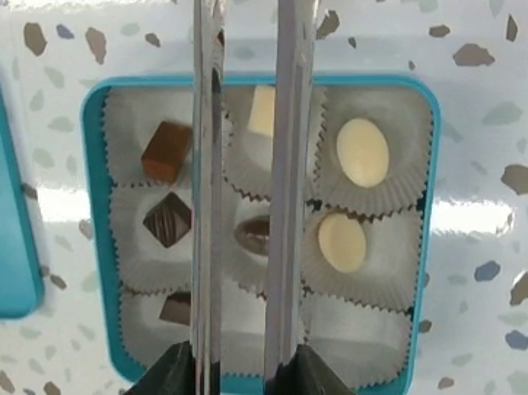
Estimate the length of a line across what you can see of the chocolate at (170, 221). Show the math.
Real size: about 2.5 cm
Endpoints: (155, 206), (184, 235)
Size in pixels = sqrt((184 - 155)^2 + (235 - 206)^2) = 41 px
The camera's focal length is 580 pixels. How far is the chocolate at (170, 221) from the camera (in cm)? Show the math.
Distance = focal length * real size / size in pixels = 580 * 2.5 / 41 = 35.4 cm
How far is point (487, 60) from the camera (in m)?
0.304
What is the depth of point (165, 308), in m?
0.377
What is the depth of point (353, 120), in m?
0.312
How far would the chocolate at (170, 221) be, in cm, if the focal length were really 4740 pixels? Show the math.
Distance = focal length * real size / size in pixels = 4740 * 2.5 / 41 = 289.0 cm
